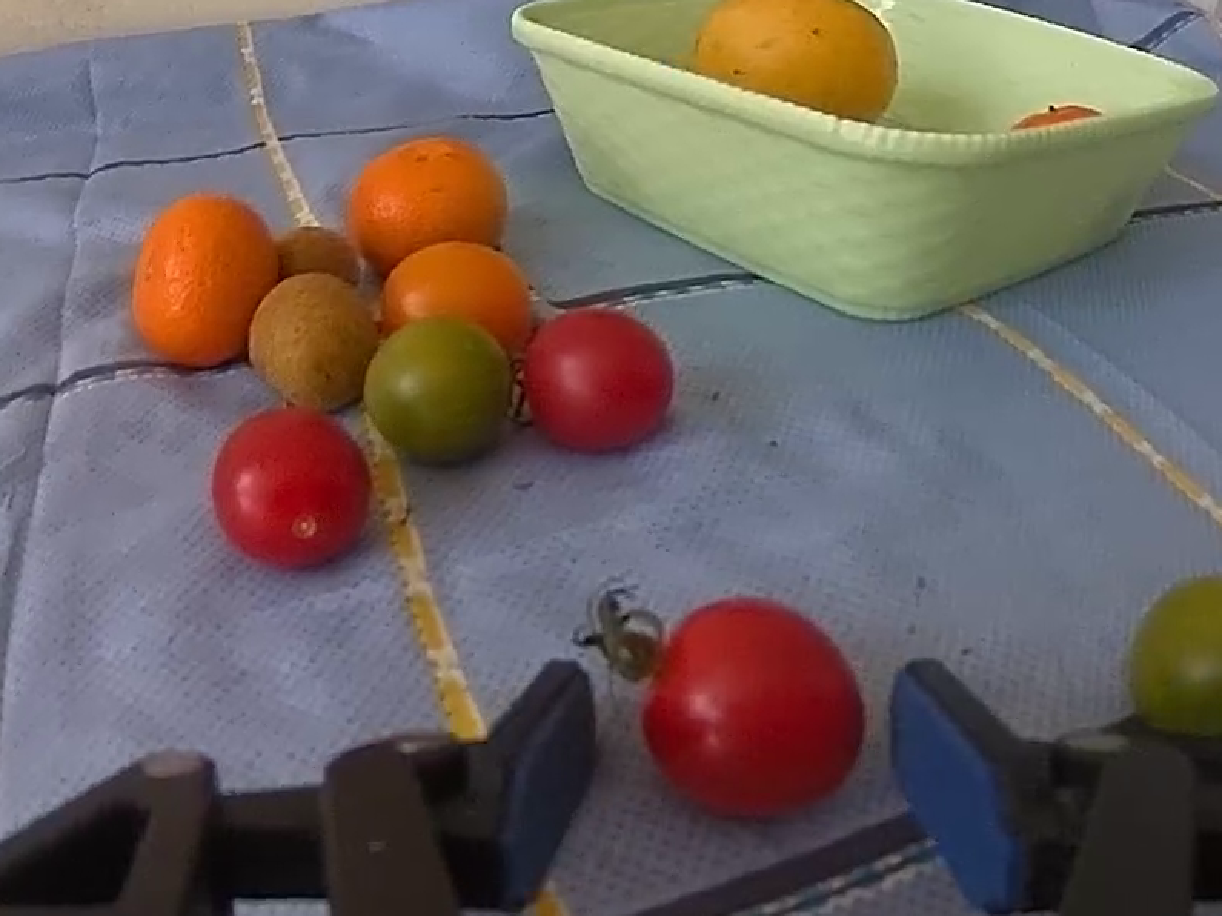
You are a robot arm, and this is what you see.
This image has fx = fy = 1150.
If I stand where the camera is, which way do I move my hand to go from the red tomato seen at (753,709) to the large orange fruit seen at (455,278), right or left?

left

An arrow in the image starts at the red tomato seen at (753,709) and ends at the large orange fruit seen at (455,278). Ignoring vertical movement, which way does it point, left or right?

left

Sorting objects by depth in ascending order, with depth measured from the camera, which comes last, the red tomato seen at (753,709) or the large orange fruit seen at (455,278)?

the large orange fruit

